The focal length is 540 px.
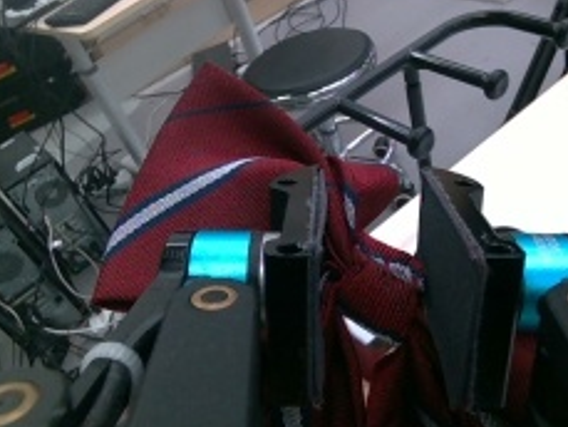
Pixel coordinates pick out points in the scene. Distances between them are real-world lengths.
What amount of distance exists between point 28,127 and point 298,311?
107.44 inches

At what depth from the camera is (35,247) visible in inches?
54.67

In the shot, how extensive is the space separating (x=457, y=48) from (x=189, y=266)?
204.1 cm

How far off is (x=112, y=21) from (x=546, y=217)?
3.511 ft

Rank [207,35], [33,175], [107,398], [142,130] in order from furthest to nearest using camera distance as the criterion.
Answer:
1. [142,130]
2. [207,35]
3. [33,175]
4. [107,398]

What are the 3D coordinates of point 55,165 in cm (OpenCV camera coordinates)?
(-60.8, -13.1, 147.6)

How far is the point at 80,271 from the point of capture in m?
1.565

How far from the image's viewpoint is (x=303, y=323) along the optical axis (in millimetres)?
78

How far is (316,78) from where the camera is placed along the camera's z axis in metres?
1.132

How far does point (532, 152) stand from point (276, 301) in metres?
0.441

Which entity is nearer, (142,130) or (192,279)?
(192,279)

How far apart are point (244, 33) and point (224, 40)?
62.1cm

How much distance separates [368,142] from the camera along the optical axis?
1506mm

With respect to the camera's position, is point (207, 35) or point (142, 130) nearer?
point (207, 35)

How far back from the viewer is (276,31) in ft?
8.382

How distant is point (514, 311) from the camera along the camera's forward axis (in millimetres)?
74

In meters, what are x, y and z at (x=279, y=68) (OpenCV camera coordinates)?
(-0.010, -0.333, 1.222)

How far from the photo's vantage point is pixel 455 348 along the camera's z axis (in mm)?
82

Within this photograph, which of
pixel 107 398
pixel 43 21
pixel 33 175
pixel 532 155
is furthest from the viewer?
pixel 33 175

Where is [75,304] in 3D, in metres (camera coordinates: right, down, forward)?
(-0.535, 0.232, 1.438)

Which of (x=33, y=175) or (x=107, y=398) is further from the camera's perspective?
(x=33, y=175)

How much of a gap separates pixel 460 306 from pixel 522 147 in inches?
17.18

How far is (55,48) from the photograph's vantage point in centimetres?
242.0
